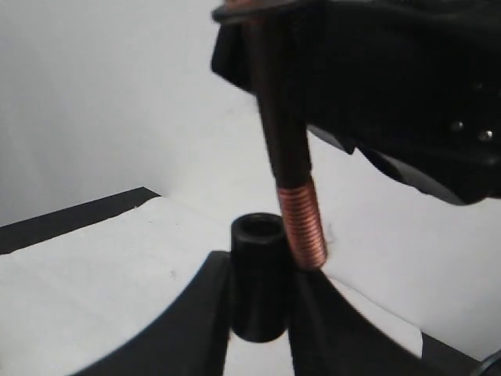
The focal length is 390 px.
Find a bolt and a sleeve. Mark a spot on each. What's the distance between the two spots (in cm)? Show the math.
Bolt: at (286, 180), depth ≈ 9.2 cm
Sleeve: at (257, 243), depth ≈ 10.2 cm
Difference in the image plane ≈ 1.8 cm
Depth difference = 10.2 - 9.2 = 1.0 cm
Straight-line distance = sqrt(difference in the image plane^2 + depth difference^2) = sqrt(1.8^2 + 1.0^2) = 2.1 cm
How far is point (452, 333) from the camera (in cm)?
67.5
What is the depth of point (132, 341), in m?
0.070
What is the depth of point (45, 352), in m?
0.435
